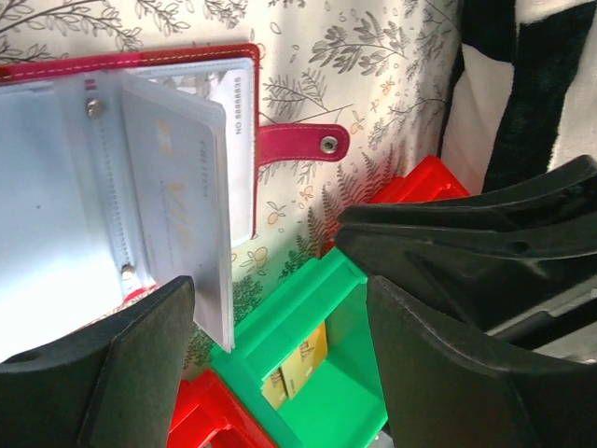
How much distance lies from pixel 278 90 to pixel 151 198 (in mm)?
95

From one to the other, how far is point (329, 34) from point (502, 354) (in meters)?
0.197

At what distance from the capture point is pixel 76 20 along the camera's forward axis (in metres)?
0.126

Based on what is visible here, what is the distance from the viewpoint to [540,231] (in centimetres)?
16.8

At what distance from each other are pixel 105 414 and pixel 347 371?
318 millimetres

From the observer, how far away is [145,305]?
107 millimetres

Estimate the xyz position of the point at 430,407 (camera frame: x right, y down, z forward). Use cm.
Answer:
(2.8, 3.9, 8.6)

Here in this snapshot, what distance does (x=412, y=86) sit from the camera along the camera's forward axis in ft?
1.050

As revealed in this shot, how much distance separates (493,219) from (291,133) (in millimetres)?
111

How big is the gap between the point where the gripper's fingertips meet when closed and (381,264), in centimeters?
6.7

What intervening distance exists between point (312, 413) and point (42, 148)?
0.999ft

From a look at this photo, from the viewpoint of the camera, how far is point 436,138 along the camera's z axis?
1.319 feet

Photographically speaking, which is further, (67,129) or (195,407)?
(195,407)

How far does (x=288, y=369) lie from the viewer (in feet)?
1.021

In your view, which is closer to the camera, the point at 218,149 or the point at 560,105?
the point at 218,149

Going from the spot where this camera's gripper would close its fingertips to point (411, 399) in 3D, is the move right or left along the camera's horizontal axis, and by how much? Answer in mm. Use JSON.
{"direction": "right", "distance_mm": 34}

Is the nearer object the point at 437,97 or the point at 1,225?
the point at 1,225

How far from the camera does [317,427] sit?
1.110 feet

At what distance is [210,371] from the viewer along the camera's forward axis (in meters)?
0.211

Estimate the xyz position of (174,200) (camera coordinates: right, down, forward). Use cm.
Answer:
(-4.3, -0.8, 14.0)

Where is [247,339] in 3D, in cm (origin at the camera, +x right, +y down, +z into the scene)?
(-2.9, 6.4, 22.3)

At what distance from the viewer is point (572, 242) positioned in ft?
0.512

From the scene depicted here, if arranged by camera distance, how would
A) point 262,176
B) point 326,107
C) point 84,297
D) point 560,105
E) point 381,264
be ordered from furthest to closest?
point 560,105
point 326,107
point 262,176
point 381,264
point 84,297

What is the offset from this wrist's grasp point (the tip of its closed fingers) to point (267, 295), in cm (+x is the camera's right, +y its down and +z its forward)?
(-1.5, 2.9, 12.7)

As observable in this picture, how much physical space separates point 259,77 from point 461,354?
6.34 inches

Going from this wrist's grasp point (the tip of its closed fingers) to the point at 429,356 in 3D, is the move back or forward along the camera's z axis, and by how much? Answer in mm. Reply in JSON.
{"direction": "back", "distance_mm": 63}

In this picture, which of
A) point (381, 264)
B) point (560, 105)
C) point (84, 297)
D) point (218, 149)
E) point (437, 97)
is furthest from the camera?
point (437, 97)
